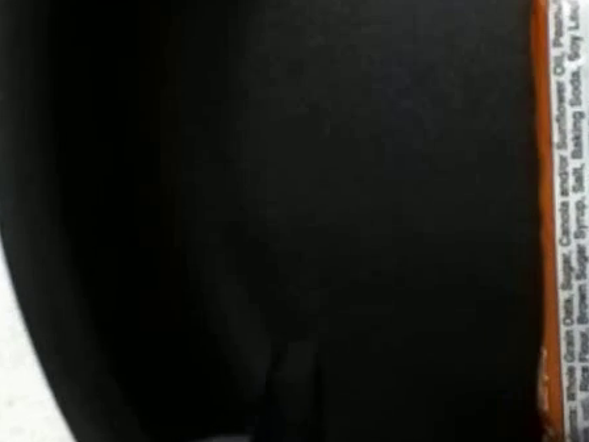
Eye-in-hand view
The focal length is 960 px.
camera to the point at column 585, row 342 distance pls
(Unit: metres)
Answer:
0.184 metres
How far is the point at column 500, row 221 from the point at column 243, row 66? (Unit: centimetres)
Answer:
6.4 centimetres
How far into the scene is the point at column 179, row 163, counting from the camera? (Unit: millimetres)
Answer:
206 millimetres
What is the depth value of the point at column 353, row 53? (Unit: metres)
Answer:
0.204 metres
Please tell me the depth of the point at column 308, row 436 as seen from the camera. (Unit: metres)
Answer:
0.125 metres
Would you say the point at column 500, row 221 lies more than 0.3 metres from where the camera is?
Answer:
nope
